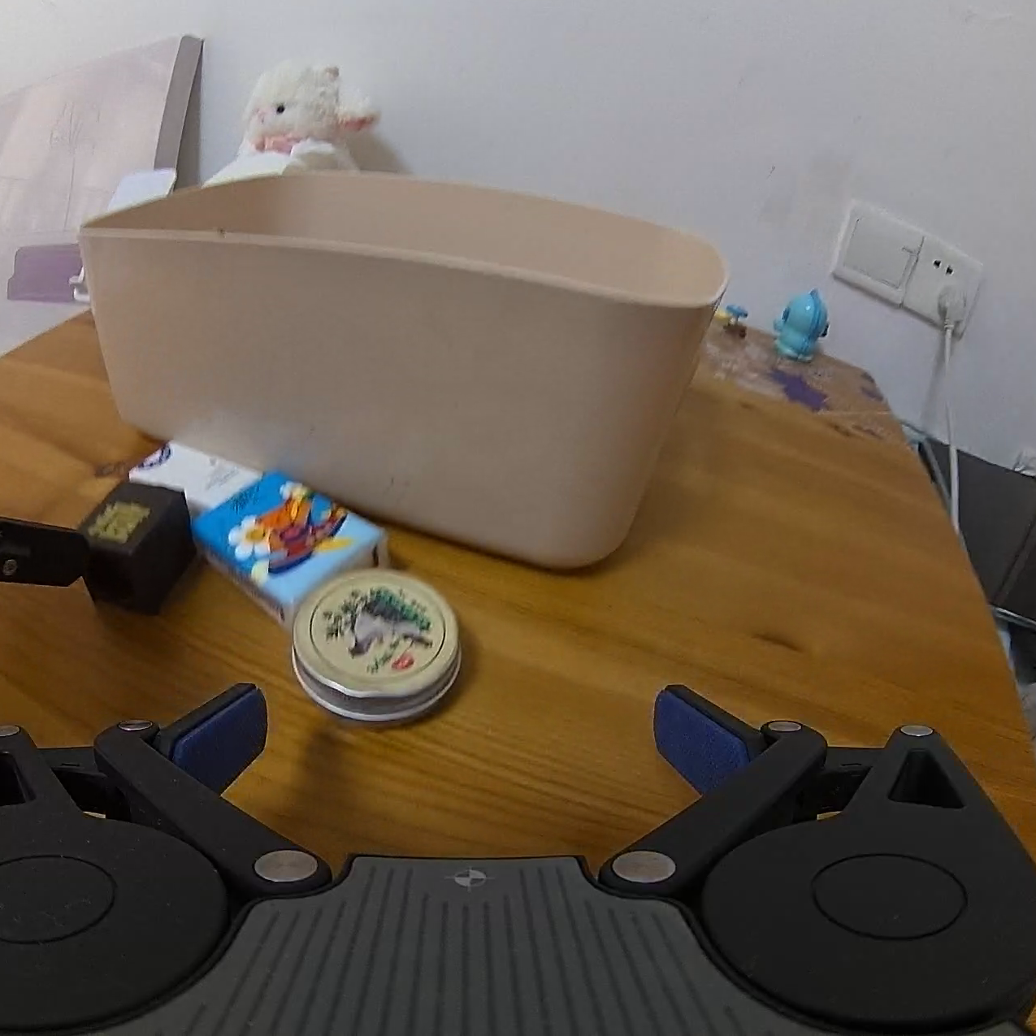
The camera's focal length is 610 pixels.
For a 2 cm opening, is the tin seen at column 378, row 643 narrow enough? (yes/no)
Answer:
No
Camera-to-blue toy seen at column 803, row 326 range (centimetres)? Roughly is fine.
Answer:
Around 49 cm
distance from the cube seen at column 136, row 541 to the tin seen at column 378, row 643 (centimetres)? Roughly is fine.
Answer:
Around 9 cm
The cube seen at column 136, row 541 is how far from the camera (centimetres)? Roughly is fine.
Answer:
Around 19 cm
